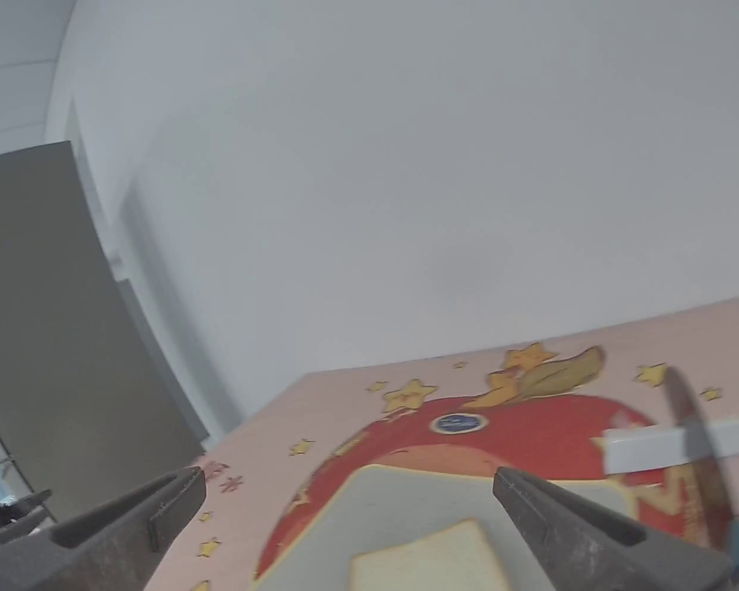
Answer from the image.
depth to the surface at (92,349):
606mm
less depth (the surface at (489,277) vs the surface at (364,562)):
the surface at (364,562)
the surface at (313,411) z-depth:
496mm
